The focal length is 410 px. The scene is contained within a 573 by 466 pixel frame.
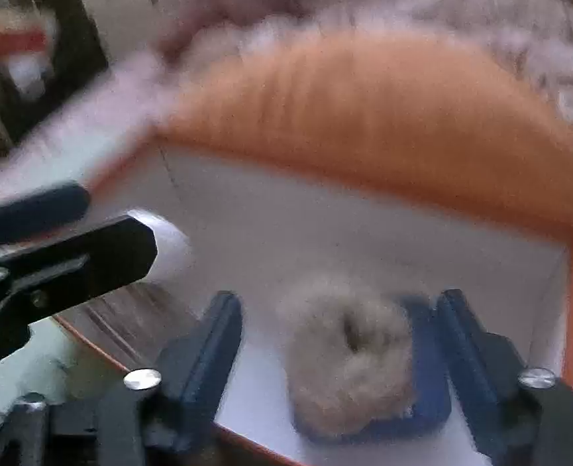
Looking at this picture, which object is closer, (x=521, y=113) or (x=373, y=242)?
(x=373, y=242)

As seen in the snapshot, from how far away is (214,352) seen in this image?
0.321ft

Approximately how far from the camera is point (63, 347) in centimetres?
21.0

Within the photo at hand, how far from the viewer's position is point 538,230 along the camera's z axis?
0.145 metres

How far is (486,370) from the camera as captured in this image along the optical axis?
79 mm

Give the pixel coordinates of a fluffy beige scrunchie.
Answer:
(352,347)

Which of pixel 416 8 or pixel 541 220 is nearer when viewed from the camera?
pixel 541 220

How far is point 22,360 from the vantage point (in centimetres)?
20.5

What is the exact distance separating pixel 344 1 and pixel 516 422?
1.288 metres

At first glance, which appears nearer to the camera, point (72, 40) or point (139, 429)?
point (139, 429)

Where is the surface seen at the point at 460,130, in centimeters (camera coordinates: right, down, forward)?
(11.5, -6.7, 24.8)

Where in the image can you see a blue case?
(431,407)

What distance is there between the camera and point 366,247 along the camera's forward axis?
0.664 ft

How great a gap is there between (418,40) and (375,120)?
11.3 centimetres

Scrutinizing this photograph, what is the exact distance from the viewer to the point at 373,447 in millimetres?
149

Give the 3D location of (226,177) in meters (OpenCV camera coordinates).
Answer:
(-0.034, -0.030, 0.226)

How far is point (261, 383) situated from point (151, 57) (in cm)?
109.6

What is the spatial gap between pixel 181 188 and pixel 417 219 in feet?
0.483

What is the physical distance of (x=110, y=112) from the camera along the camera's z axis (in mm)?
873
